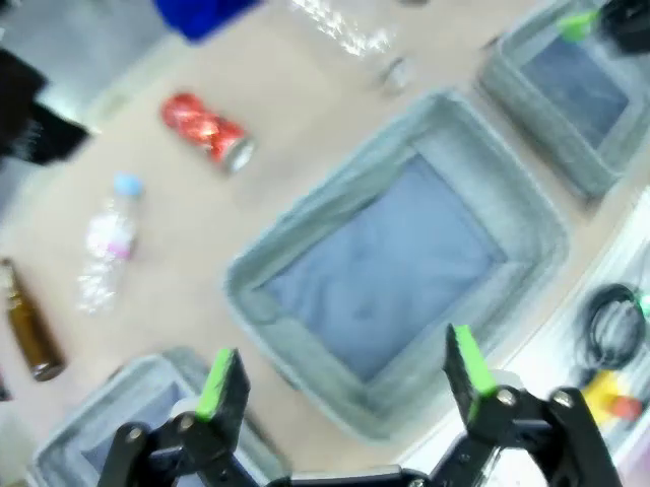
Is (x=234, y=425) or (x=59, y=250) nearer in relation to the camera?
(x=234, y=425)

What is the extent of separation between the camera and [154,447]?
0.088 m

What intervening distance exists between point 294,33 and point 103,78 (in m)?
1.548

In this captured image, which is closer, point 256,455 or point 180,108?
point 256,455

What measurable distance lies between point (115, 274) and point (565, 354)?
0.692m

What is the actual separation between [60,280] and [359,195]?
1.355 ft

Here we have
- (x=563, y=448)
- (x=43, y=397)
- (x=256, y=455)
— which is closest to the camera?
(x=563, y=448)

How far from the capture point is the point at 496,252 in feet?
1.299

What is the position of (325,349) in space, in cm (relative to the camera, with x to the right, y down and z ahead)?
(0.0, 10.8, 38.8)

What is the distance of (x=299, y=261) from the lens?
1.326ft

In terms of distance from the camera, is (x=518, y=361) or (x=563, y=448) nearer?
(x=563, y=448)

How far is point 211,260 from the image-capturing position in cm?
41.4

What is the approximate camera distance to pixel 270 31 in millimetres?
455

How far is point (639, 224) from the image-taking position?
532 mm

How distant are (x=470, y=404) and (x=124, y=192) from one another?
1.514 ft

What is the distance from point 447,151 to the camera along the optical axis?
1.269ft

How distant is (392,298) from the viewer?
0.397 m

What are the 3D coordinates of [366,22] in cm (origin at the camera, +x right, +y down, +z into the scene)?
(5.8, -32.0, 45.2)

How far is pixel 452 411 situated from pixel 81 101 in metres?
1.946

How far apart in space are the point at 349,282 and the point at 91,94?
5.765 feet

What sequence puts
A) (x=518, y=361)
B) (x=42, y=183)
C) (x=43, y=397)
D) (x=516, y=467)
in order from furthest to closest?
(x=42, y=183), (x=518, y=361), (x=516, y=467), (x=43, y=397)

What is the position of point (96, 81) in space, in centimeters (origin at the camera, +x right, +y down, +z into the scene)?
(-113.2, -83.1, 145.2)

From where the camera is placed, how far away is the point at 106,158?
0.438 m
